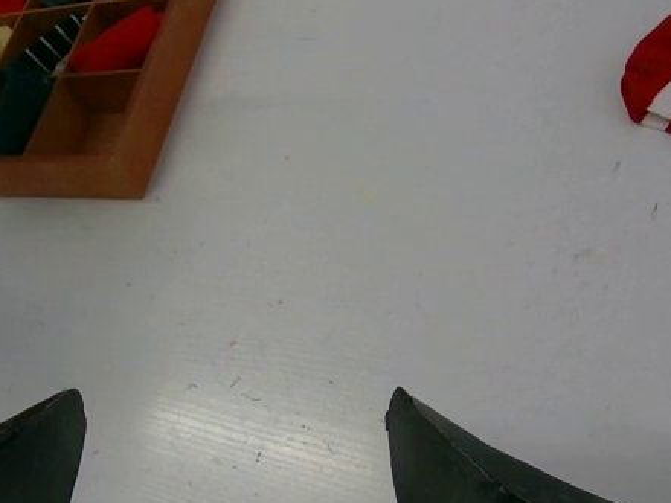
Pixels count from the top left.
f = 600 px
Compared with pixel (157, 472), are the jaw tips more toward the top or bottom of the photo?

top

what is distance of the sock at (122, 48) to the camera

~19.4 inches

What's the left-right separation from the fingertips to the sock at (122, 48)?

left: 4.2 inches

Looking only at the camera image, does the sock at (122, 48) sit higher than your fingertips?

yes

